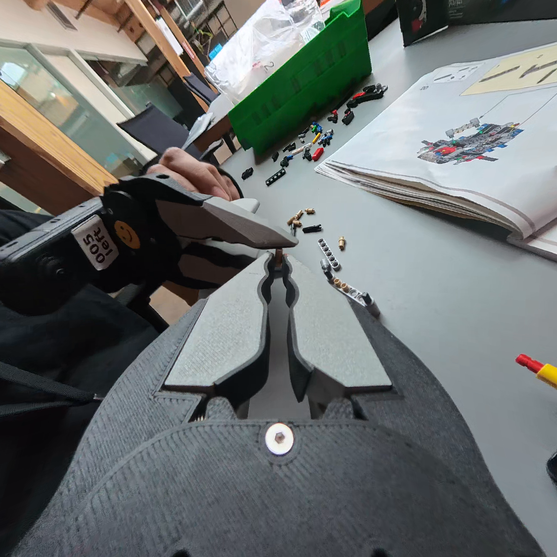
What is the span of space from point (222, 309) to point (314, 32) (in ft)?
2.34

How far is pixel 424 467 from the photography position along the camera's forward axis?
0.150 feet

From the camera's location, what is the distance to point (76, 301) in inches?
11.17

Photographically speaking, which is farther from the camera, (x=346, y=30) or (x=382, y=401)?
(x=346, y=30)

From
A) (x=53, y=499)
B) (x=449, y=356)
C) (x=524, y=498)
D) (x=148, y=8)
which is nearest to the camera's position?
(x=53, y=499)

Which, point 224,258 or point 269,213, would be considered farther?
point 269,213

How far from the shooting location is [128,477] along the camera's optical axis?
0.145 ft

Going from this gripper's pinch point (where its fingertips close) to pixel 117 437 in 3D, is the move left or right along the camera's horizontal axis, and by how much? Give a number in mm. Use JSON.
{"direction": "left", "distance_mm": 36}

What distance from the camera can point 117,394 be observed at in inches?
2.44

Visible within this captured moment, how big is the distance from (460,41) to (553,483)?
0.50 m

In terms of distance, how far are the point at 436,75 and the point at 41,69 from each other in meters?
5.05

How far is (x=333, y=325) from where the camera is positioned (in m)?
0.08

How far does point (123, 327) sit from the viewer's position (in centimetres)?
31.3

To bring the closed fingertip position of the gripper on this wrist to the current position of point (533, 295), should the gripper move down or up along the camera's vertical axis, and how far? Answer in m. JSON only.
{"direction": "down", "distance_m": 0.023}

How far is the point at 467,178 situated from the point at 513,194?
3.4 centimetres

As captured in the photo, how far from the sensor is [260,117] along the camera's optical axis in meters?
0.47

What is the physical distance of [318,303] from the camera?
3.71 inches

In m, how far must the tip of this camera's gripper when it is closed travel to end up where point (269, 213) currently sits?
0.21

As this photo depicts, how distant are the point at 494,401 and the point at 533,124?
20.5cm

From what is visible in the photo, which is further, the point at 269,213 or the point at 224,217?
the point at 269,213

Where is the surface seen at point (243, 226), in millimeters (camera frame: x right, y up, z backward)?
(-22, 32, -146)

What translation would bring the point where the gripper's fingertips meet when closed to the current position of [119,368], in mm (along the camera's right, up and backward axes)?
(-185, -119, -120)

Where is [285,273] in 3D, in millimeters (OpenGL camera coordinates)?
(4, 3, -124)

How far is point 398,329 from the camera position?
152mm

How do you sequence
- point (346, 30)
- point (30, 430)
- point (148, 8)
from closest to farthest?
point (30, 430) < point (346, 30) < point (148, 8)

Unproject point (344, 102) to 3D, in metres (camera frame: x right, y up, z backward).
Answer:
(0.122, 0.324, -0.430)

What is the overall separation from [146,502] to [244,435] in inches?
0.76
